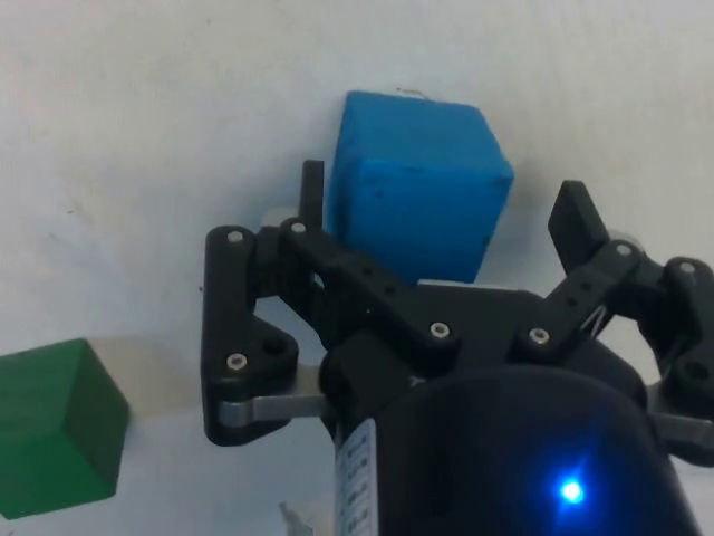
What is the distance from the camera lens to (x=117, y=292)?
28.3 cm

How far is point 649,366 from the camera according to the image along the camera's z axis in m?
0.362

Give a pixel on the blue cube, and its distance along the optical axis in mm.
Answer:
(418, 184), 208 mm

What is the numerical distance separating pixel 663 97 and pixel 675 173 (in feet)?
0.123

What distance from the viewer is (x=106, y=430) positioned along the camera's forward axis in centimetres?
29.7

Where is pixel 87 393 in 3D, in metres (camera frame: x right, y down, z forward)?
(-0.114, 0.048, 0.287)

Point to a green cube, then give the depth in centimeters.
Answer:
[56, 430], 26.1 centimeters

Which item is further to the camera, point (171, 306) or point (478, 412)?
point (171, 306)

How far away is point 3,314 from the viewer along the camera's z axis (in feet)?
0.927

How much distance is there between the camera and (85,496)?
28.7 cm

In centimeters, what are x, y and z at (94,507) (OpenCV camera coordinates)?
(-14.5, 12.5, 37.5)

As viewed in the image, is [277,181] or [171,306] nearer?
[277,181]

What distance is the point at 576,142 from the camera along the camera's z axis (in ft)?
0.874

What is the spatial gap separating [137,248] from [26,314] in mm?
59

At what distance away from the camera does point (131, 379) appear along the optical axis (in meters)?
0.316

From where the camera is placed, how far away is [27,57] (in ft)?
0.718

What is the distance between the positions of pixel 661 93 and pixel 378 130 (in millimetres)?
116

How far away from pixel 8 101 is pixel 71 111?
2.0cm

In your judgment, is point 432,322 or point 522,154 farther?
point 522,154
